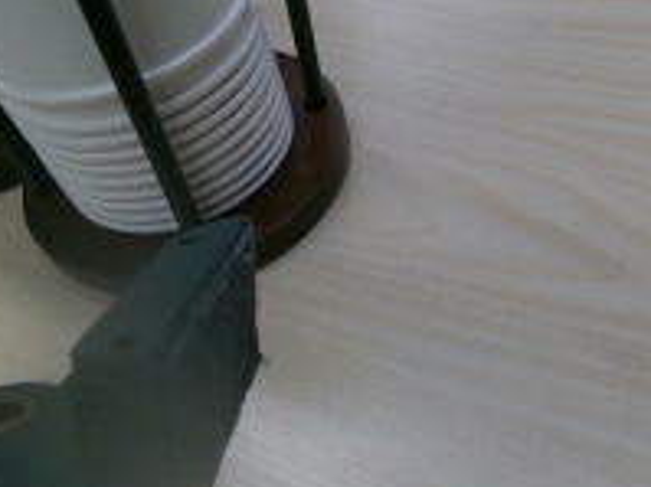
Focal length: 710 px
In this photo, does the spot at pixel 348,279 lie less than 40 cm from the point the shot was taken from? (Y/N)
Y
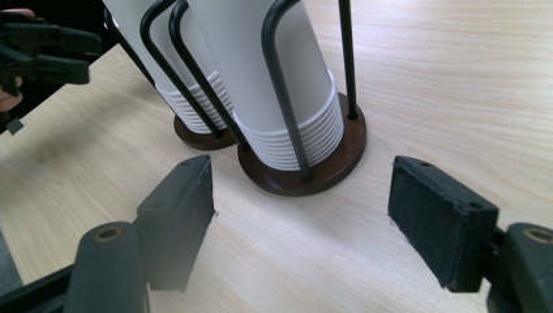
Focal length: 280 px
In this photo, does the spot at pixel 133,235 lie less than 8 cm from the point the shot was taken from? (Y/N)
Y
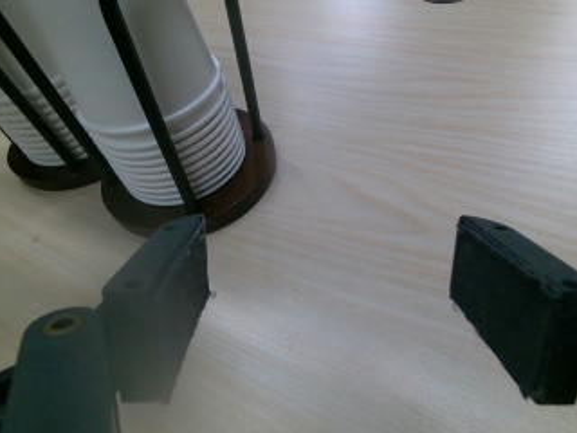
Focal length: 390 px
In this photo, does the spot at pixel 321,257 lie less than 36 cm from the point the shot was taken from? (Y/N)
Y
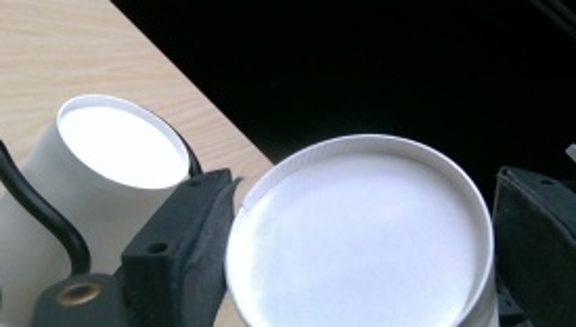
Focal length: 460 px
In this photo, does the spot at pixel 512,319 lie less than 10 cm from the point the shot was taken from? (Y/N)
N
